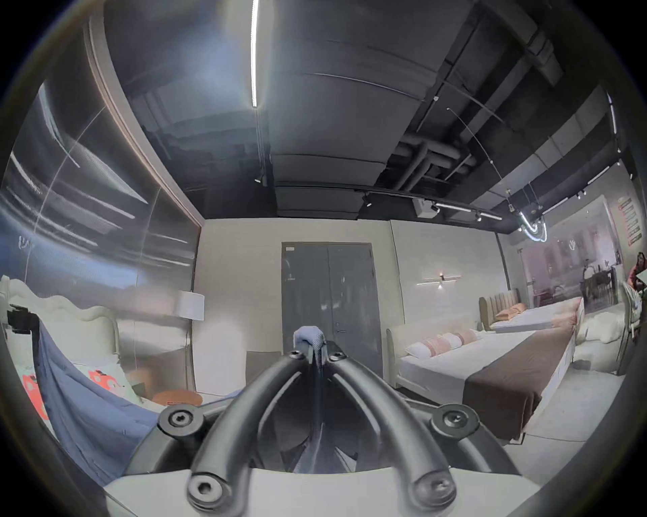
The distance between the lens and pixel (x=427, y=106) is 191 cm.
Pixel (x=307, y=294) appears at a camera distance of 270 cm.
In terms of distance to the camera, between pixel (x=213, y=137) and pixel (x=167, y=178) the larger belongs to pixel (x=213, y=137).
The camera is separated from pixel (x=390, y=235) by 322 cm.
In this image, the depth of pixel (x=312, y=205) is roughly 279 cm.
